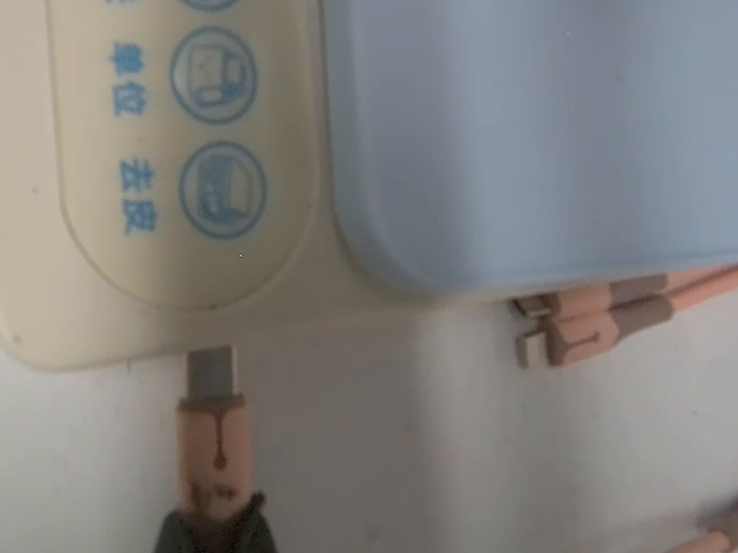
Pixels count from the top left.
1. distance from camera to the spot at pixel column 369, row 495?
Roughly 4.8 in from the viewpoint.
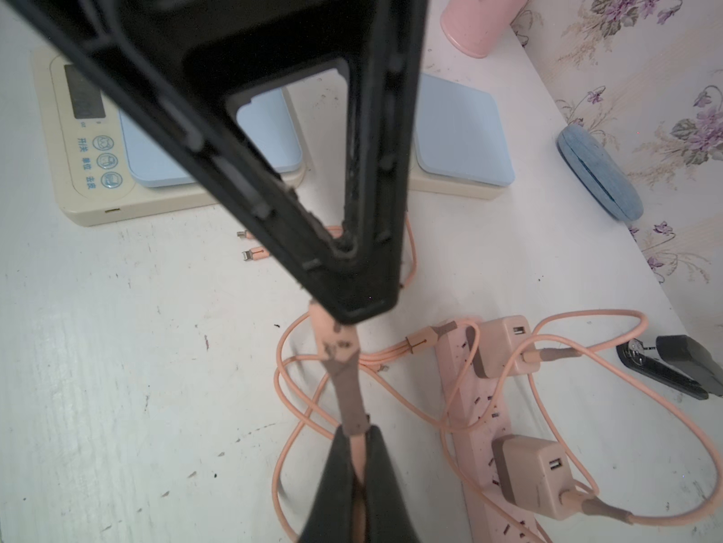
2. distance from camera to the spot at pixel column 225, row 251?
Roughly 9.6 in from the viewpoint.
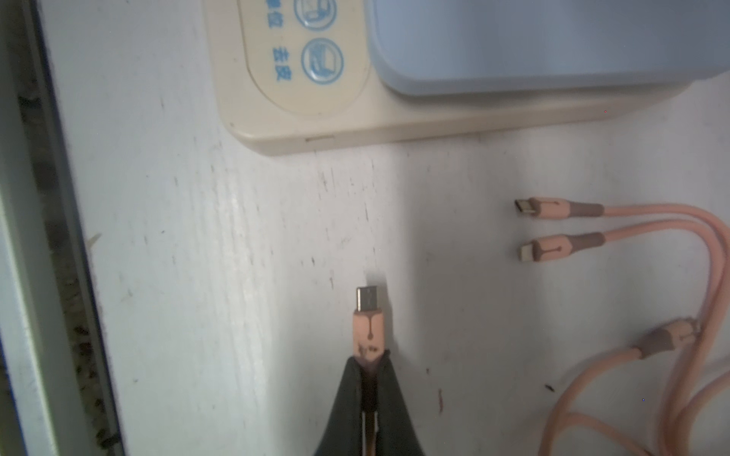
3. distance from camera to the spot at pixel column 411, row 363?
Roughly 4.1 in from the viewpoint.
